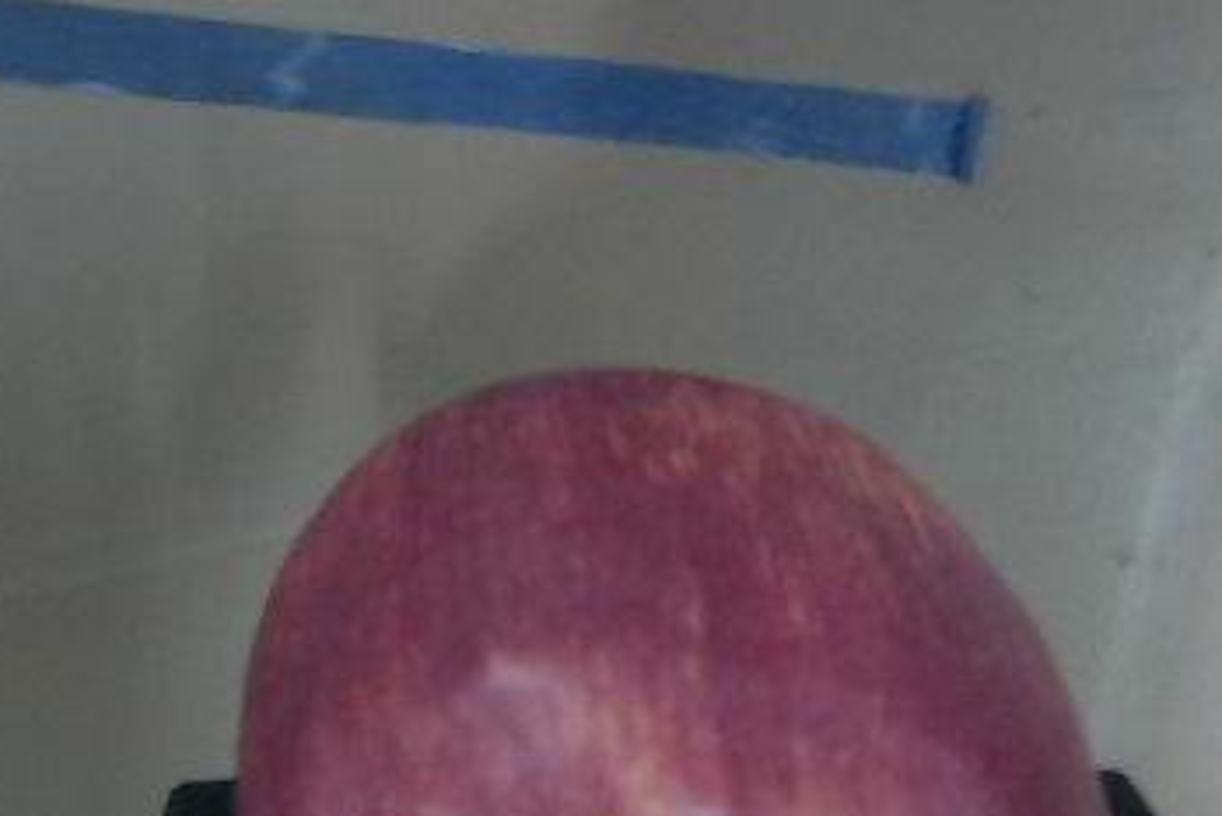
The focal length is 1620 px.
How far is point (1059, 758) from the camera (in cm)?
12.6
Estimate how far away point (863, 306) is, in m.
0.219
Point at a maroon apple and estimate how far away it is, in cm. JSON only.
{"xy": [667, 768], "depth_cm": 11.1}
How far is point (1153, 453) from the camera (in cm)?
23.4
